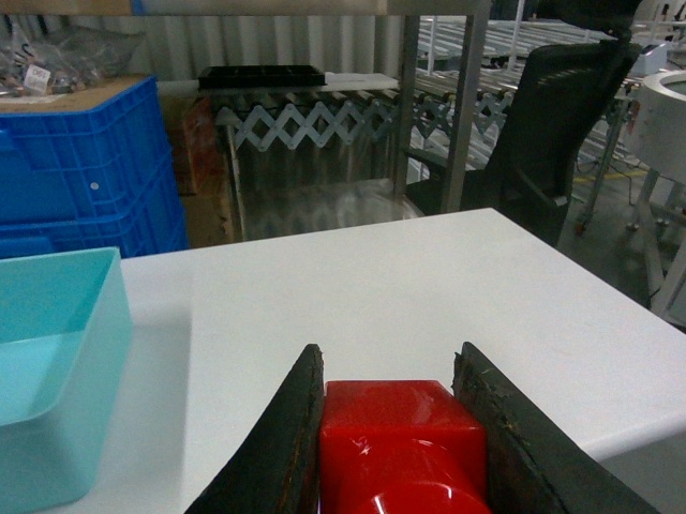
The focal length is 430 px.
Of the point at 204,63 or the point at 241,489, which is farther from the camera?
the point at 204,63

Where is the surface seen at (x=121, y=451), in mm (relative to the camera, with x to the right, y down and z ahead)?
(-200, 163, 381)

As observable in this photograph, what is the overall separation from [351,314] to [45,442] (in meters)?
0.339

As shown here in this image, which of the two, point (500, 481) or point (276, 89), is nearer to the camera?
point (500, 481)

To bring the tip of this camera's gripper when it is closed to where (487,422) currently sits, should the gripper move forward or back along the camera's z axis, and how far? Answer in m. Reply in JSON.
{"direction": "back", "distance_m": 0.022}

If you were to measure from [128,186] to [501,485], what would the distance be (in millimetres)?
759

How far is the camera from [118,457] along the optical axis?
1.229 ft

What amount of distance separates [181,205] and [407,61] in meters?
0.812

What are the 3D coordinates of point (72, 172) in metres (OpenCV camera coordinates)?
(-0.402, -0.138, 0.628)

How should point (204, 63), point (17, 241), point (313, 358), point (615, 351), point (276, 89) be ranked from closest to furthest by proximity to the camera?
point (313, 358)
point (615, 351)
point (17, 241)
point (276, 89)
point (204, 63)

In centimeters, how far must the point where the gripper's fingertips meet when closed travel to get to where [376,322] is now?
44.2

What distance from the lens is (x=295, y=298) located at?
0.581 m

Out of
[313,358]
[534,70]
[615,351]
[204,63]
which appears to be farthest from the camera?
[204,63]

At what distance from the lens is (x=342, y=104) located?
1.611 m

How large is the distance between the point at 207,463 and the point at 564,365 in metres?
0.384

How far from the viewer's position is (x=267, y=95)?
161.2cm

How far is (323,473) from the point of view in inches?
3.11

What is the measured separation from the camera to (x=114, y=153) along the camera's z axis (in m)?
0.665

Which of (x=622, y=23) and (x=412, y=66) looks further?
(x=412, y=66)

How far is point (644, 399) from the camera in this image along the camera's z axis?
44.1 cm

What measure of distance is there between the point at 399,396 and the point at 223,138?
1546 mm

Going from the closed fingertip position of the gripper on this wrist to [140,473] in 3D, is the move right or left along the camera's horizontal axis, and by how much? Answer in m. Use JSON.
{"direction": "left", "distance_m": 0.183}

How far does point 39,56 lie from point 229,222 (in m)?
0.528

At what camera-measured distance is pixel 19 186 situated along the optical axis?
2.053 ft

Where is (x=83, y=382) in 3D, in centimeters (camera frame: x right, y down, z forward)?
(-20.9, 9.1, 34.0)

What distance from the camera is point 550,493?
6.1 centimetres

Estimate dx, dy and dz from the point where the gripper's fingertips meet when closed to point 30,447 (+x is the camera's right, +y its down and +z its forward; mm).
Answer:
(-221, 97, 188)
